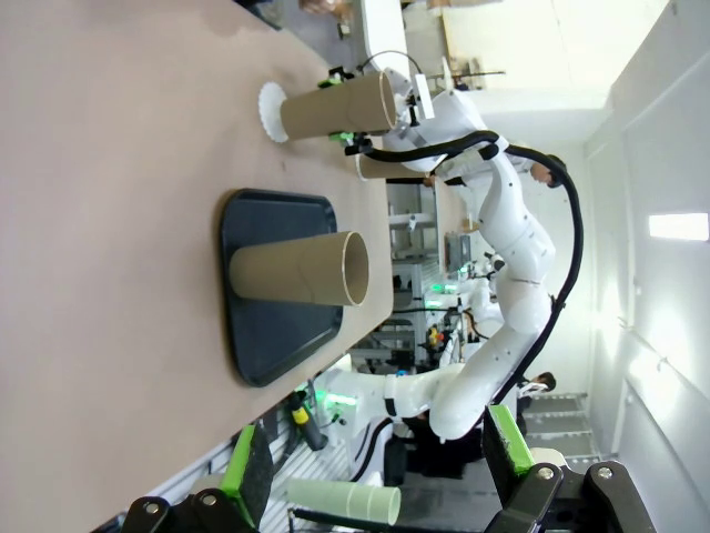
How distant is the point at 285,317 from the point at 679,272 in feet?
10.76

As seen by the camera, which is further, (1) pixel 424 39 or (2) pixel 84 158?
(1) pixel 424 39

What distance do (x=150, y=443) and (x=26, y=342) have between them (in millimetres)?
175

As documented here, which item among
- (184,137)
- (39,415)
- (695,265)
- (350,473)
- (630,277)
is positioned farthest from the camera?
(630,277)

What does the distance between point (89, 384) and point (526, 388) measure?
364.3 centimetres

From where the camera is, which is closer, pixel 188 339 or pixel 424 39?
pixel 188 339

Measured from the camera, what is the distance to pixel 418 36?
347.6 centimetres

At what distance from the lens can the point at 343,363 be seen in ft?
3.75

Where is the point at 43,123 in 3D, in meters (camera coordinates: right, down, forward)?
(-0.260, -0.135, 0.231)

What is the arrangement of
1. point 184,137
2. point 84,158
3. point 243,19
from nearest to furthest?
point 84,158, point 184,137, point 243,19

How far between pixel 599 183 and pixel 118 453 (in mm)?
5007

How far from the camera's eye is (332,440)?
3.455 feet

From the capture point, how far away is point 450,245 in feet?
8.08

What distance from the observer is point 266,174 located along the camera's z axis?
0.56 metres

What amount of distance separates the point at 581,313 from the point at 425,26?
12.529ft

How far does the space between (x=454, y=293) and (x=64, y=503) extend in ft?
9.00

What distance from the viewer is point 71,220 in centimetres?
27.2

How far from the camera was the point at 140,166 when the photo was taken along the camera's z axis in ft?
1.13

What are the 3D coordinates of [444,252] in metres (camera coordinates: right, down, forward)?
(0.488, -0.224, 2.372)

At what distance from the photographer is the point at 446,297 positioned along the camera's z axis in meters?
2.79

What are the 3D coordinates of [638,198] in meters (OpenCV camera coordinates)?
(2.651, -0.882, 3.164)

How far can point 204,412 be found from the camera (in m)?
0.44
